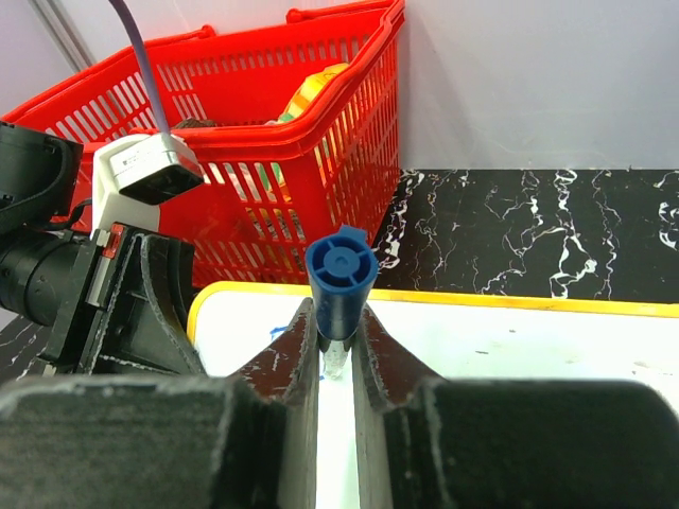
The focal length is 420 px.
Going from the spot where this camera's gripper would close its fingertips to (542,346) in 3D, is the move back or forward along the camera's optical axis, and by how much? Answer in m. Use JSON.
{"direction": "forward", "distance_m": 0.030}

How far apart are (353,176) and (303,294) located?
0.219m

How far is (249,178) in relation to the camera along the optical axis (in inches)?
13.80

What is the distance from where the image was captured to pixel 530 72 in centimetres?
49.6

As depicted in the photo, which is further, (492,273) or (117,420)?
(492,273)

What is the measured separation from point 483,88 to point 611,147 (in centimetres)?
18.1

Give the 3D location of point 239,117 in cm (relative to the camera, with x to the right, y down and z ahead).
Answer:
(-16.4, -22.3, 65.2)

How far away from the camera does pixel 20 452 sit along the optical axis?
0.100ft

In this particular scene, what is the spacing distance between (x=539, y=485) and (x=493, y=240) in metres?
0.501

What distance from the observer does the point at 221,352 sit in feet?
0.812

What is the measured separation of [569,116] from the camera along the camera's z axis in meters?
0.516

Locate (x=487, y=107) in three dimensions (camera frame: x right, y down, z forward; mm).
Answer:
(189, -199, 543)

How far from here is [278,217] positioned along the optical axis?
0.381 metres

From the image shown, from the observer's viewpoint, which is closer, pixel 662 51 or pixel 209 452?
pixel 209 452

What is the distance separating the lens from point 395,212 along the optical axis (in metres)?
0.580

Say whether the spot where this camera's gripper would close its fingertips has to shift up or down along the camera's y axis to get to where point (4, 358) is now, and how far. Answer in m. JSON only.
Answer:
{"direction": "down", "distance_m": 0.113}

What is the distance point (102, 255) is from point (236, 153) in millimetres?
120

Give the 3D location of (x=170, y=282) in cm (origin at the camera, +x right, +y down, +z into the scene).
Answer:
(-11.2, 1.5, 26.8)

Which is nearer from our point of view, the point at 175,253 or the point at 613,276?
the point at 175,253

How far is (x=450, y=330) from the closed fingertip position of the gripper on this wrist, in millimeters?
67

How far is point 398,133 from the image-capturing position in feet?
2.004

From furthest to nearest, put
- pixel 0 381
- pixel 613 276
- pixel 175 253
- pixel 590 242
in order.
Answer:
pixel 0 381
pixel 590 242
pixel 613 276
pixel 175 253

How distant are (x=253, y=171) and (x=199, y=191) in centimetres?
7.4

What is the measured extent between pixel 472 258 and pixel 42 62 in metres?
0.715

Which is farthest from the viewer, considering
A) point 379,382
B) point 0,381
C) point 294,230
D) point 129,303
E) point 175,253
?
point 0,381

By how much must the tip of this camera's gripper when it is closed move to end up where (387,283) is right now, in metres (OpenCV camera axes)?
(0.053, 0.010, 0.339)

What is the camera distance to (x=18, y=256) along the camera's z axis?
25.2cm
